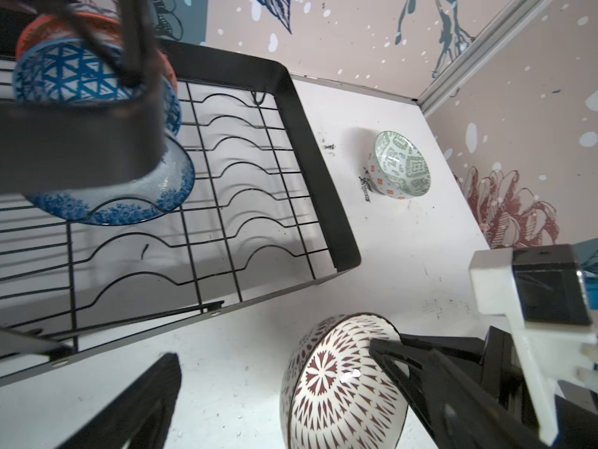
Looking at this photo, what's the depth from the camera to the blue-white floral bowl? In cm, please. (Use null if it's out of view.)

25.5 cm

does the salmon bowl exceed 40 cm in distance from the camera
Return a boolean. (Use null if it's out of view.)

false

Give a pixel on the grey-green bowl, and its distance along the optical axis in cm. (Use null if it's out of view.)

[401, 165], 46.3 cm

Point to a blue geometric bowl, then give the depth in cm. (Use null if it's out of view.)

[67, 74], 19.4 cm

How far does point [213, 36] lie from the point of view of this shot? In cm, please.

40.6 cm

